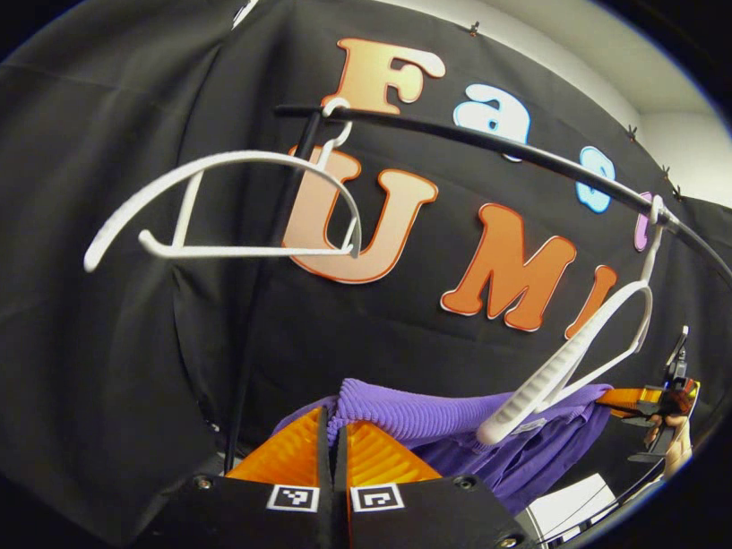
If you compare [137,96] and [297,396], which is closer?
[137,96]

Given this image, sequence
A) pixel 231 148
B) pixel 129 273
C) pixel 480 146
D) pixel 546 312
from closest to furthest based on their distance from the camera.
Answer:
pixel 480 146 → pixel 129 273 → pixel 231 148 → pixel 546 312

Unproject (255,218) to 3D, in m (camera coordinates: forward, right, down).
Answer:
(0.615, -0.253, -0.150)

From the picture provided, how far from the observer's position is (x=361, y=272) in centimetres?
59.0

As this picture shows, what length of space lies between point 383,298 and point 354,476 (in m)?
0.55

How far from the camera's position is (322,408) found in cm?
12.3

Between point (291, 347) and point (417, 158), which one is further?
point (291, 347)

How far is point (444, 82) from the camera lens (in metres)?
0.53

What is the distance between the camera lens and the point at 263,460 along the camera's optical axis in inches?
3.01

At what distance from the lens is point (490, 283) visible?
2.057 feet

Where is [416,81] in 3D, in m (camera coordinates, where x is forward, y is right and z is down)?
(0.517, 0.132, -0.510)

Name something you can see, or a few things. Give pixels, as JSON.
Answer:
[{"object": "purple garment", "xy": [470, 418]}]

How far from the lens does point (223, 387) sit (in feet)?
2.49

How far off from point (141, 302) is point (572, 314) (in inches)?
43.62

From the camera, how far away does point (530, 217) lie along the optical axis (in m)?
0.60

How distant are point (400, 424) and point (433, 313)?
527mm

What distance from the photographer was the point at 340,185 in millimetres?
298

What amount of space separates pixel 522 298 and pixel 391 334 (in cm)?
35.0
